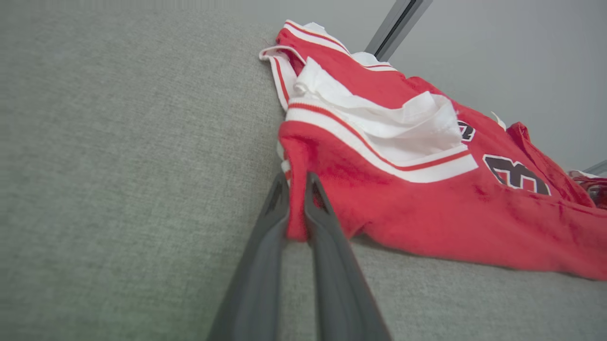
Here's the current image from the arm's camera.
Work out which of the spot at pixel 122,327 and the spot at pixel 183,102 is closer to the camera.
The spot at pixel 122,327
Give me the direct distance from the spot at pixel 387,93 to the spot at pixel 230,223.
194 millimetres
What is the depth value of the spot at pixel 504,94?
647 millimetres
